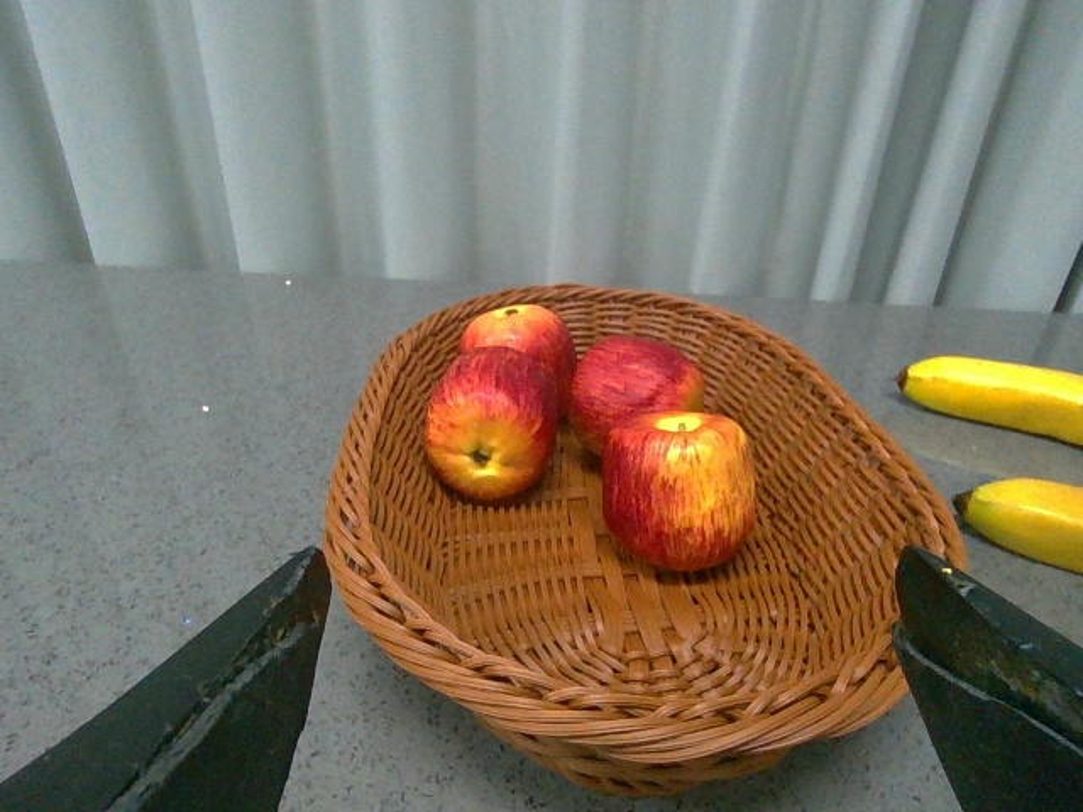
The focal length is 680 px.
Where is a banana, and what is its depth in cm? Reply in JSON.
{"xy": [1033, 516], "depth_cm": 32.3}
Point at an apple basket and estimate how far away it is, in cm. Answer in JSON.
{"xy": [645, 680], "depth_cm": 25.0}
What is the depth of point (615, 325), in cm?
45.1
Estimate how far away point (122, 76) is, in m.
0.605
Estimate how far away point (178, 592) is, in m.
0.294
